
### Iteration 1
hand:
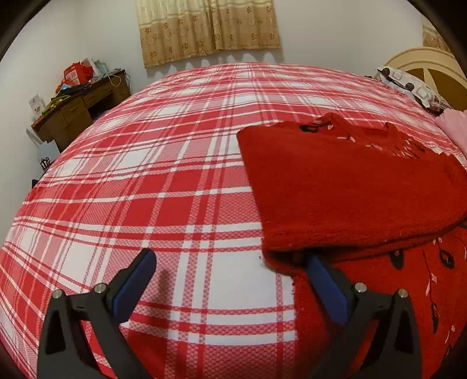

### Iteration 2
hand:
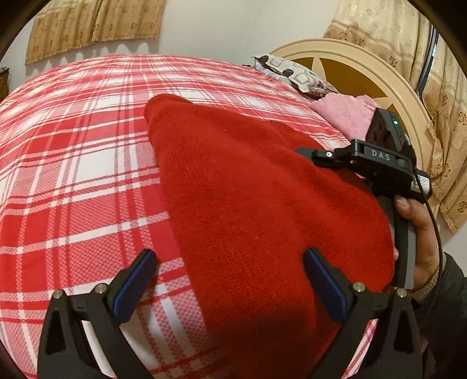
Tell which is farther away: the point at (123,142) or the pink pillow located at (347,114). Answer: The pink pillow located at (347,114).
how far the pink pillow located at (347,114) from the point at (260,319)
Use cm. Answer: Approximately 75.3 centimetres.
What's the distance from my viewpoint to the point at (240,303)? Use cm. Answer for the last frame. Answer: Approximately 8.2 centimetres.
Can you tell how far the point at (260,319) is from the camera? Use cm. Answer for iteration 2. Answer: Approximately 7.8 centimetres.
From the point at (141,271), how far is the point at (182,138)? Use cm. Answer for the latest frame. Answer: Approximately 9.4 centimetres.
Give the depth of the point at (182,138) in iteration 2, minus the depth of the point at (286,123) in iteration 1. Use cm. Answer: -10.3 centimetres.
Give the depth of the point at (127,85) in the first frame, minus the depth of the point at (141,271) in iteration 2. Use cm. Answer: 154.4 centimetres.
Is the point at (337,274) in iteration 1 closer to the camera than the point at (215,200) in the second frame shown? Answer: Yes.
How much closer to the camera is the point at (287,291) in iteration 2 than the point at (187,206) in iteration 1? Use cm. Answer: 7.6 centimetres.
